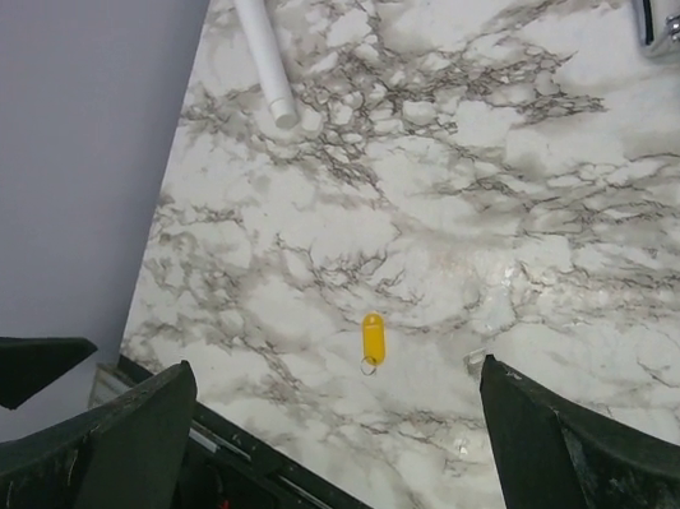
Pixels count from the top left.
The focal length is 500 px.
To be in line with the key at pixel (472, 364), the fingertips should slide 10.4cm to the right.
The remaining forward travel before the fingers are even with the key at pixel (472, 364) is 15.4cm.
